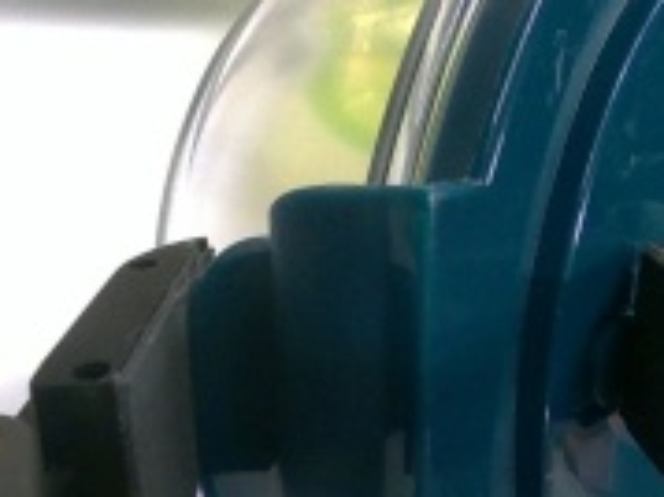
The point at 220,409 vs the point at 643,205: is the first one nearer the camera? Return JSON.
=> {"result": true}
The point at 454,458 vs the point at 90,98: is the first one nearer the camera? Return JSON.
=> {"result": true}
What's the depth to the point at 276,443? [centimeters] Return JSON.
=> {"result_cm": 9.5}
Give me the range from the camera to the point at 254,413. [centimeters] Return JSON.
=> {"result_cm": 9.7}
